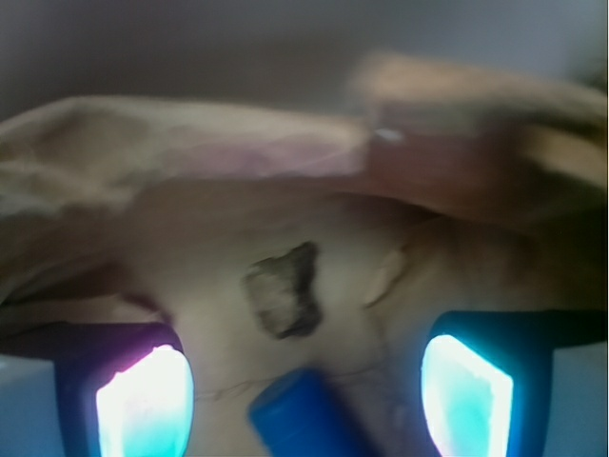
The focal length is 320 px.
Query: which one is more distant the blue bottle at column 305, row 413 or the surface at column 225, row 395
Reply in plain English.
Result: That's the surface at column 225, row 395.
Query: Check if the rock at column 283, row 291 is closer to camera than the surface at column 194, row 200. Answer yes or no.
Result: Yes
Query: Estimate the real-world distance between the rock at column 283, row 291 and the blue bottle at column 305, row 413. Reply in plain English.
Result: approx 4.8 cm
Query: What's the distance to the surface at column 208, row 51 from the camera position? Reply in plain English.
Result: Somewhere near 17.1 cm.
